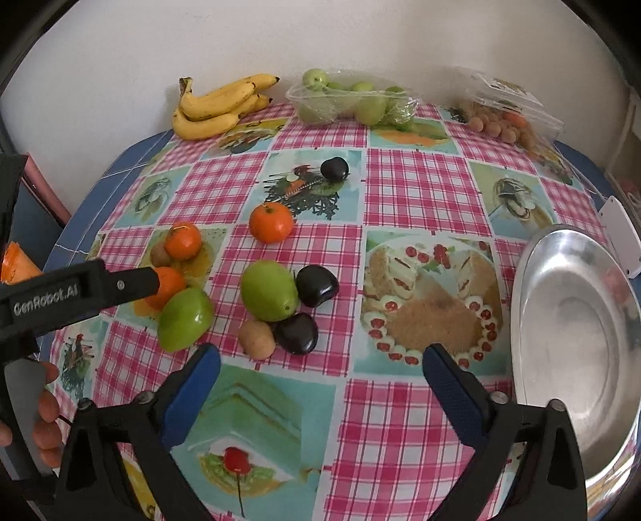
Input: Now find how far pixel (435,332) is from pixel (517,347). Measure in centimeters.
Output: Roughly 6.1 centimeters.
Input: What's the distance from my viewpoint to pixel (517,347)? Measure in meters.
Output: Around 0.107 meters.
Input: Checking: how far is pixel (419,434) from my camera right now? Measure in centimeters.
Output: About 12.2 centimeters from the camera.
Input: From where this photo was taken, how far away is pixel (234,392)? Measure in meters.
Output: Estimated at 0.152 meters.
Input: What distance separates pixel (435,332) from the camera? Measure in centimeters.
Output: That's 15.5 centimeters.
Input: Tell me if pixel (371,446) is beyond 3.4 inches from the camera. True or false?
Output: True
